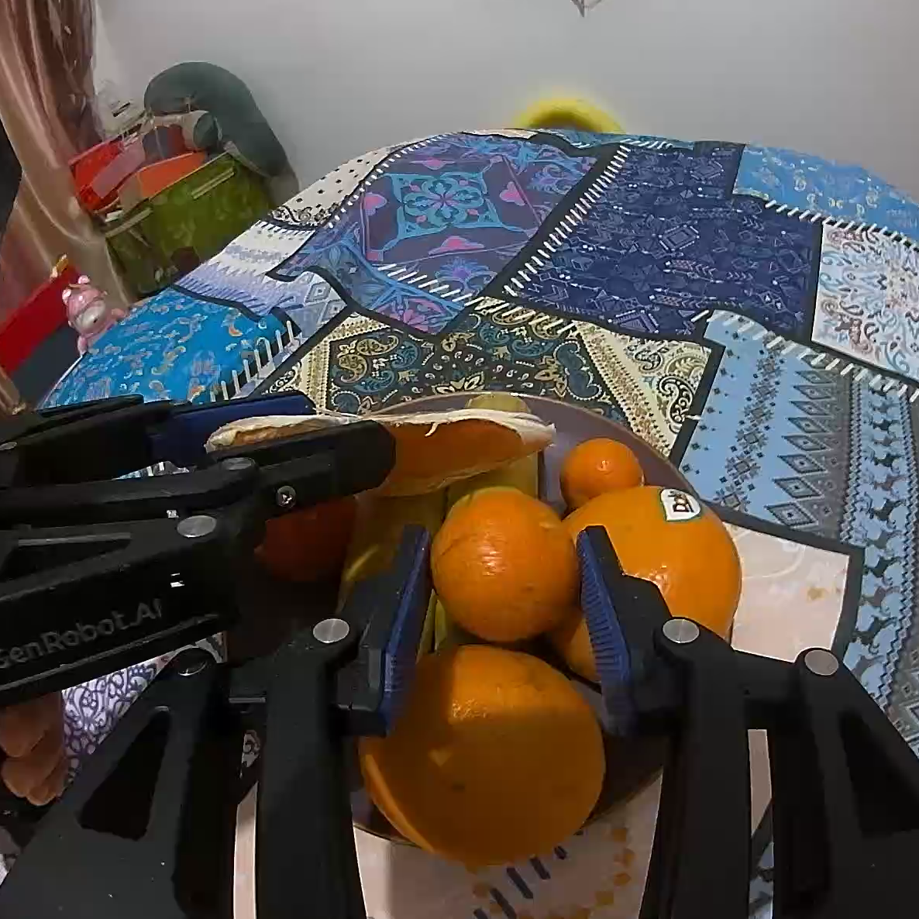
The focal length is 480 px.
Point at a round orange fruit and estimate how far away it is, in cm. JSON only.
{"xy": [503, 567], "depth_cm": 11.2}
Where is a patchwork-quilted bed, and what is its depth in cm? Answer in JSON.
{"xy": [669, 253], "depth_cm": 32.1}
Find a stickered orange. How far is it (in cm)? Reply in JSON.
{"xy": [669, 540], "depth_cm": 12.7}
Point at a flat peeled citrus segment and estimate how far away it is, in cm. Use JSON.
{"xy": [437, 439], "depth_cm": 13.7}
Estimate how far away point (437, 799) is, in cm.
8.3
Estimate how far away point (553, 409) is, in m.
0.22
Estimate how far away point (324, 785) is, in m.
0.04
